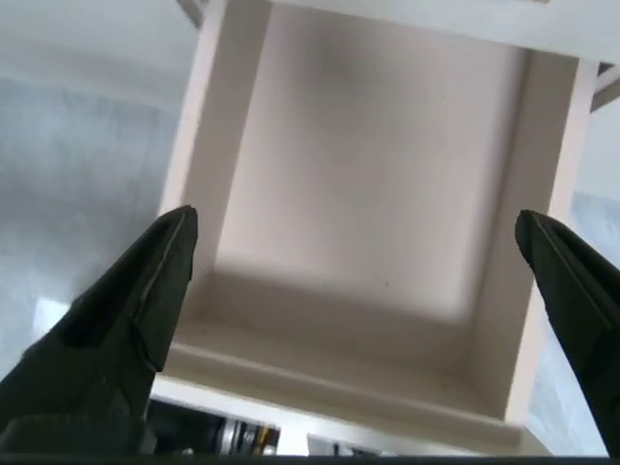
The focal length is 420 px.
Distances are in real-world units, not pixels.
Going straight from the spot at pixel 203,200 to the spot at pixel 363,320 covers 9.1 inches.
Going straight from the spot at pixel 220,113 to the spot at pixel 244,373 covers 10.0 inches.
Going straight from the spot at pixel 45,270 to the spot at pixel 209,278 covers 23.7 inches.
The estimated depth of the spot at pixel 244,373 from the camera is 14.3 inches.
The estimated depth of the spot at pixel 209,278 from the camera is 20.5 inches.
